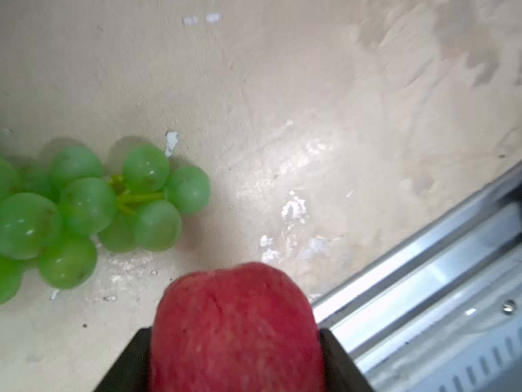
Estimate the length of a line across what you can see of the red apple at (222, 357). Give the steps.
True size ≈ 4.4 cm
Opposite edges: (150, 357), (322, 357)
Size in pixels = 322 - 150 = 172 px
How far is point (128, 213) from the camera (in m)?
0.114
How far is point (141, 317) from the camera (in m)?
0.143
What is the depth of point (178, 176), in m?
0.117
